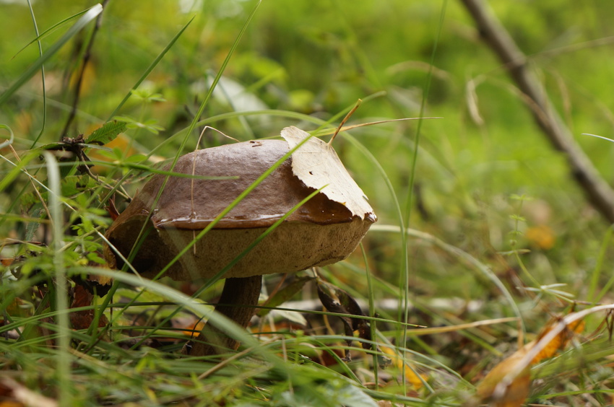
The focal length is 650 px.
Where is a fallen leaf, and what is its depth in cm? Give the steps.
Location: (326, 172)
Opposite edges: (283, 129), (373, 221)
Apparent span = sqrt((373 - 283)^2 + (221 - 129)^2) = 129 px
Real span: about 4.5 cm
Depth = focal length * real span / apparent span = 650 * 4.5 / 129 = 22.7 cm
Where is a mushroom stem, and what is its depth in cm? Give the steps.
Location: (233, 310)
Opposite edges: (203, 355), (256, 276)
Apparent span = sqrt((256 - 203)^2 + (355 - 276)^2) = 95 px
Real span: about 3.6 cm
Depth = focal length * real span / apparent span = 650 * 3.6 / 95 = 24.6 cm
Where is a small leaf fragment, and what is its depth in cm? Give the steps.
Location: (106, 133)
Opposite edges: (86, 142), (126, 123)
Apparent span = sqrt((126 - 86)^2 + (142 - 123)^2) = 44 px
Real span: about 1.6 cm
Depth = focal length * real span / apparent span = 650 * 1.6 / 44 = 23.6 cm
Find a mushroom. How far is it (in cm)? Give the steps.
Location: (237, 226)
Opposite edges: (105, 250), (369, 207)
Apparent span = sqrt((369 - 105)^2 + (250 - 207)^2) = 267 px
Real span: about 8.9 cm
Depth = focal length * real span / apparent span = 650 * 8.9 / 267 = 21.7 cm
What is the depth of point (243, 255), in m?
0.207
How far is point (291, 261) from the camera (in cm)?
21.6
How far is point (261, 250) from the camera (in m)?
0.209
